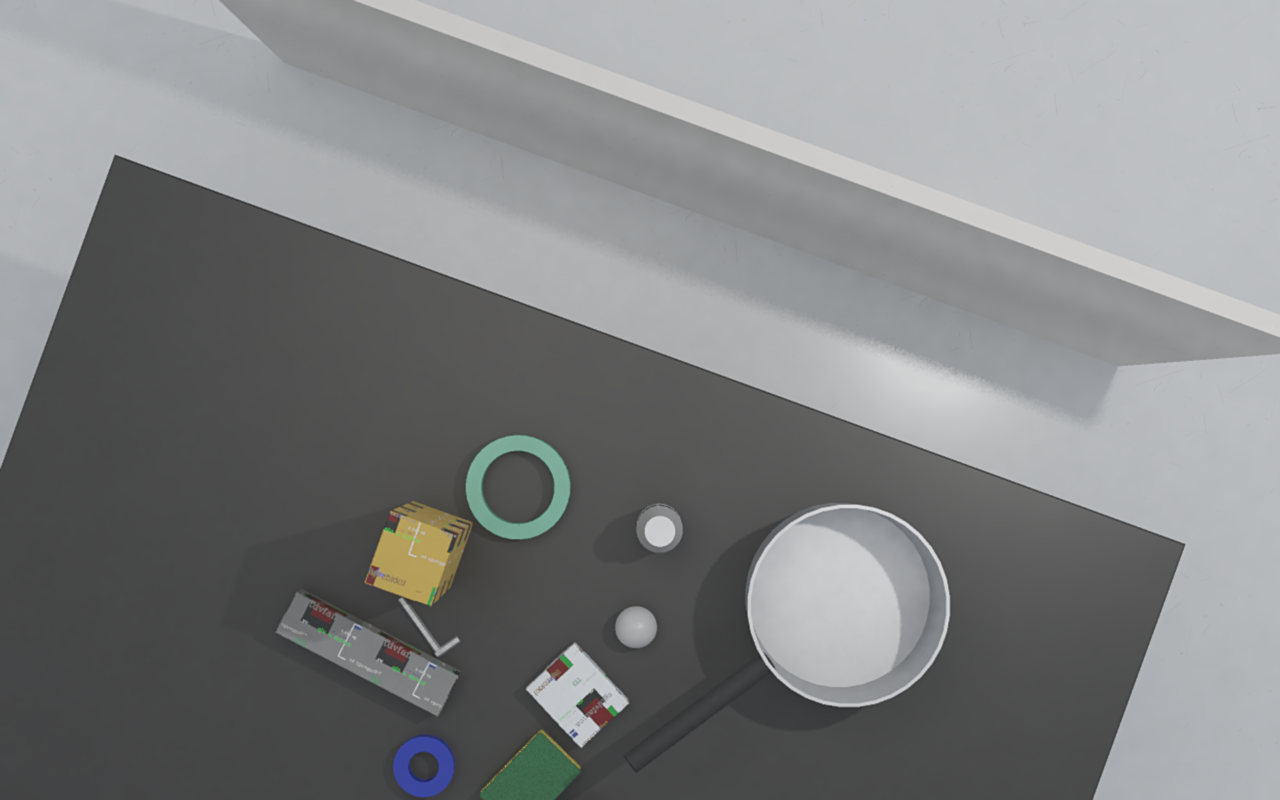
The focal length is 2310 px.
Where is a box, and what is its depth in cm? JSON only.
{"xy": [418, 552], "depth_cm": 217.6}
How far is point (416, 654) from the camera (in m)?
2.359
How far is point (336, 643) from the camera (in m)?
2.359
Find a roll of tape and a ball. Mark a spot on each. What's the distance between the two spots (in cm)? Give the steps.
Roll of tape: pixel (418, 783), depth ≈ 237.9 cm
Ball: pixel (636, 627), depth ≈ 235.5 cm
Difference in the image plane ≈ 27.7 cm
Depth difference = 237.9 − 235.5 = 2.4 cm
Distance = √(difference in the image plane² + depth difference²) = √(27.7² + 2.4²) = 27.8 cm
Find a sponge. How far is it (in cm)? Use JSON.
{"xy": [534, 773], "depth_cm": 237.4}
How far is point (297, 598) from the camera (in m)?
2.359
